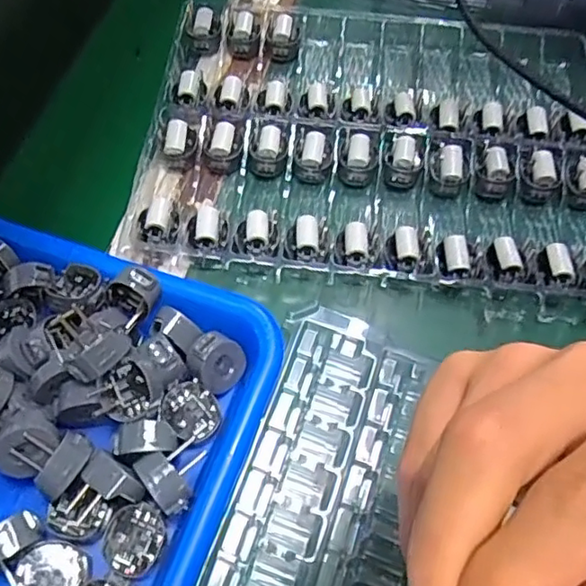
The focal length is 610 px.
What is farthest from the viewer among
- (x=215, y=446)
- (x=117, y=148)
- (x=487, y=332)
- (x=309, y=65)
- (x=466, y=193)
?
(x=117, y=148)

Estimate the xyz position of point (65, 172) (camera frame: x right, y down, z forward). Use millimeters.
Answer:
(-221, -117, 577)

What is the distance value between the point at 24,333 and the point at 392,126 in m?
0.246

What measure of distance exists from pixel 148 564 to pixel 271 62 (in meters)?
0.325

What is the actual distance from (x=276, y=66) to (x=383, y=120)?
0.313 ft

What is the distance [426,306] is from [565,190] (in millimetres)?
119

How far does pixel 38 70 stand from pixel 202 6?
0.891 meters

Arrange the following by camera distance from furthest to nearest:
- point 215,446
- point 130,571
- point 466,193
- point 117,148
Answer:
point 117,148 > point 466,193 > point 215,446 > point 130,571

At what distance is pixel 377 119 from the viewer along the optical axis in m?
0.384

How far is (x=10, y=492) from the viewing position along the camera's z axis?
277 mm

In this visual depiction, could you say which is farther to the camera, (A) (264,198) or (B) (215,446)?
(A) (264,198)

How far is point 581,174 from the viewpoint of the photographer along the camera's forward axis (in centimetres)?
36.5

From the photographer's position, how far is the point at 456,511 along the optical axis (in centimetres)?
13.8

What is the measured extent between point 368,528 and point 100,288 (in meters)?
0.169

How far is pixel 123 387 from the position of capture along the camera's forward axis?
0.272 m

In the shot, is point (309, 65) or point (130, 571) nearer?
point (130, 571)

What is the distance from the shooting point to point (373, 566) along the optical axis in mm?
270

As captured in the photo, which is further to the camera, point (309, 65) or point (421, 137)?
point (309, 65)

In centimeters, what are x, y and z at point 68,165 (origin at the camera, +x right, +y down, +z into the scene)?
(-21.5, -12.2, 57.2)

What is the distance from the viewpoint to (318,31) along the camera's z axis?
43.4cm

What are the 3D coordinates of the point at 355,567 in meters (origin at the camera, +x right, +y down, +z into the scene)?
(0.026, 0.117, 0.269)

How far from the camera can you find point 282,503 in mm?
279

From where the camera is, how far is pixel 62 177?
58.2cm
